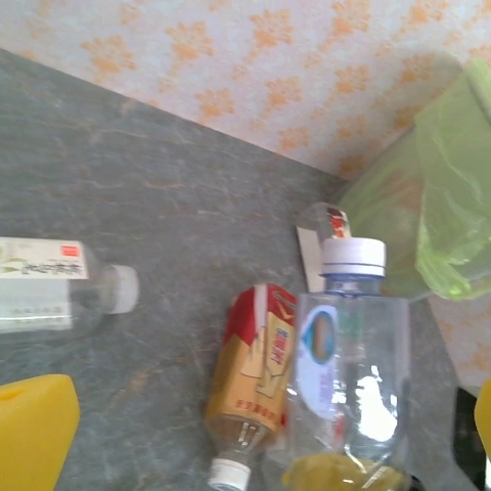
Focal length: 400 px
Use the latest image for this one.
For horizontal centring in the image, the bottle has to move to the right.
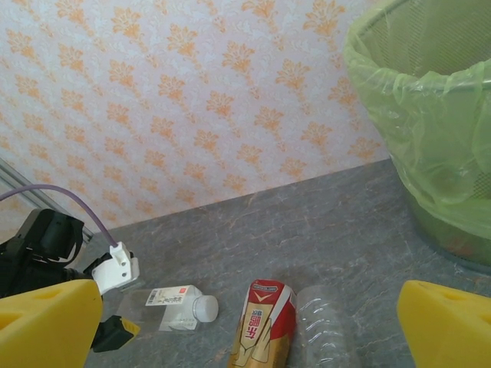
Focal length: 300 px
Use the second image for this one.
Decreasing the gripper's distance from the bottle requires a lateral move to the right.
